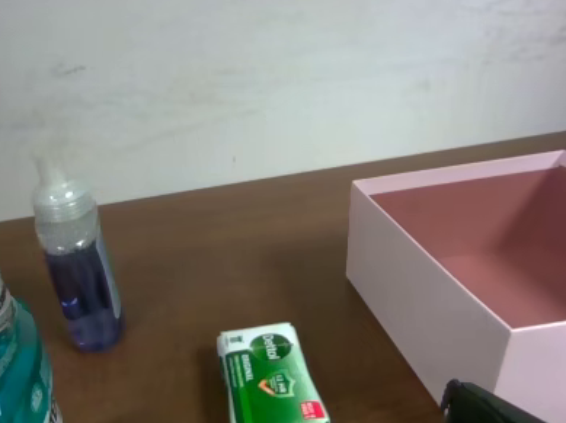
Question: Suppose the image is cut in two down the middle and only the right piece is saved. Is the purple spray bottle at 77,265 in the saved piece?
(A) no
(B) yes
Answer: (A) no

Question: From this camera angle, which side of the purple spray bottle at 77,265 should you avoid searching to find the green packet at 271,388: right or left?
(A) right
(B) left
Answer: (B) left

